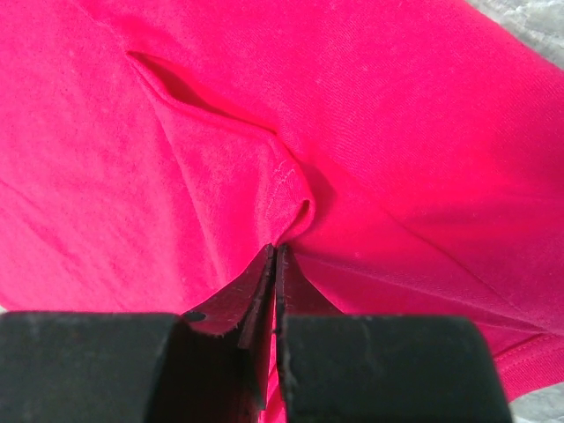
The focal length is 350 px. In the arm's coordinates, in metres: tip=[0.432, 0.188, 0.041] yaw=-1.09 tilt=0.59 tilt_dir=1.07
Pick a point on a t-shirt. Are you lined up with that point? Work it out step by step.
T-shirt: pixel (382, 136)
Where the gripper would land: (284, 243)
Error right in the image: about 0.037 m
Error up in the image: about 0.049 m
Image right, in the arm's axes = (cos(yaw), sin(yaw)) = (cos(-1.09), sin(-1.09)) = (0.462, -0.887)
Image up, in the arm's axes = (-sin(yaw), cos(yaw)) = (0.887, 0.462)
Move = error right * image right + error up * image up = 0.037 * (0.462, -0.887) + 0.049 * (0.887, 0.462) = (0.061, -0.010) m
New position = tip + move = (0.432, 0.188) + (0.061, -0.010) = (0.493, 0.178) m
Distance to move = sqrt(0.061^2 + (-0.010)^2) = 0.062 m
Lined up (within 0.02 m)? 0.062 >= 0.02, so no
